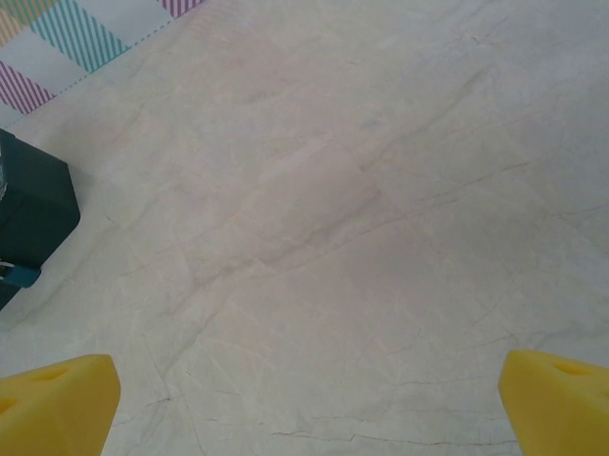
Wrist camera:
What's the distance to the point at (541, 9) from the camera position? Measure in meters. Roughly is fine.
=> Depth: 0.23 meters.
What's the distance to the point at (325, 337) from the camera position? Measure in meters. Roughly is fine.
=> Depth: 0.22 meters.
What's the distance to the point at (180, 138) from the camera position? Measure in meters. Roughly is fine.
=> Depth: 0.37 meters.
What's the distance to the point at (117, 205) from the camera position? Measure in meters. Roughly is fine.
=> Depth: 0.38 meters.
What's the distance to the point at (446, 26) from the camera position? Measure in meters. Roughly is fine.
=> Depth: 0.26 meters.
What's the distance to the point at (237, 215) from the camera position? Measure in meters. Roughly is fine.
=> Depth: 0.29 meters.
